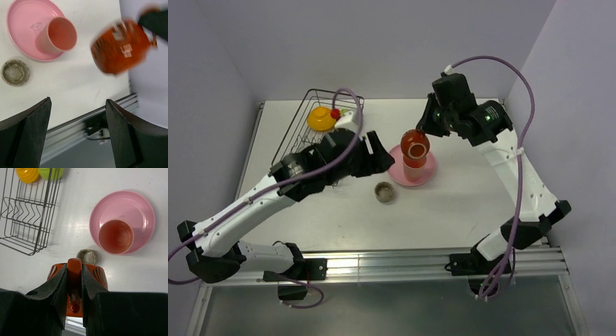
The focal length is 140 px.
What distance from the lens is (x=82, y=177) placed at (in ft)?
1.61

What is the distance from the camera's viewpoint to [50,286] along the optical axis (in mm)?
87

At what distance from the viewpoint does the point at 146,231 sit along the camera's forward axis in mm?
418

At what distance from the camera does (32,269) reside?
0.61 metres

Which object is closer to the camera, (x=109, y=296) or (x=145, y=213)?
(x=109, y=296)

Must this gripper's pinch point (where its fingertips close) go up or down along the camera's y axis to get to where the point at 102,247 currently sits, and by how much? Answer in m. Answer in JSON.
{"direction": "up", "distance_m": 0.030}

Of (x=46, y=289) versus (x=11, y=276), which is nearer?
(x=46, y=289)

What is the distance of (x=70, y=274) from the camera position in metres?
0.13

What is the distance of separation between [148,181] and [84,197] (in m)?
0.21

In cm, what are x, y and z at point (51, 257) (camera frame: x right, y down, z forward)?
(-13.5, 2.4, 57.1)

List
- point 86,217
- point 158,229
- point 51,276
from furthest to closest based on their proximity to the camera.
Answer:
point 86,217, point 158,229, point 51,276

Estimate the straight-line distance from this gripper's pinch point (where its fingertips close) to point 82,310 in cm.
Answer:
4.6

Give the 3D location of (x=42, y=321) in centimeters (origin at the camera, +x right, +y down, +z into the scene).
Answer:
(-1.7, 2.9, 5.6)

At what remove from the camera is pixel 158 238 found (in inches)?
16.45

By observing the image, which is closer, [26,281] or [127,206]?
[127,206]

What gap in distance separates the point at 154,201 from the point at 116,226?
0.455 ft

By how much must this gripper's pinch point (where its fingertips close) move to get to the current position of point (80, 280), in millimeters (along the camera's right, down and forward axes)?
(7, 8, -22)

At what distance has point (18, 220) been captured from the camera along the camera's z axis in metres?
0.61

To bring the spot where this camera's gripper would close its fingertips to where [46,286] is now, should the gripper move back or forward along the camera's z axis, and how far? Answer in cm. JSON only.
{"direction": "back", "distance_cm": 6.3}

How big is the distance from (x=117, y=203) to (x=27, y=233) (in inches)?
15.74

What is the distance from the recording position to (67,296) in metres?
0.13

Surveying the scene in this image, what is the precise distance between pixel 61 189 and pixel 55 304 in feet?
1.76

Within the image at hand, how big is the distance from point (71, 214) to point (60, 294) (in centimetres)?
46.9

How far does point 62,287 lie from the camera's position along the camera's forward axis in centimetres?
9.2

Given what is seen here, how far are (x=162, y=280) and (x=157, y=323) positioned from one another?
1.502ft

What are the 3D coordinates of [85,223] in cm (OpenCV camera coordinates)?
(0.7, -10.4, 50.1)

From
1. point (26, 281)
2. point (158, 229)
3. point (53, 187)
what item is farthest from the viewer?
point (26, 281)
